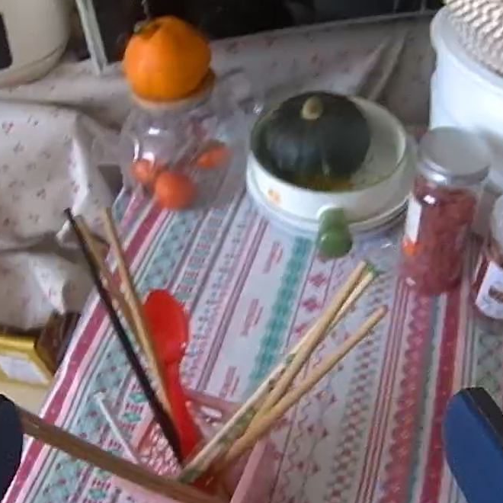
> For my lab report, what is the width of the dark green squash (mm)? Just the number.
109
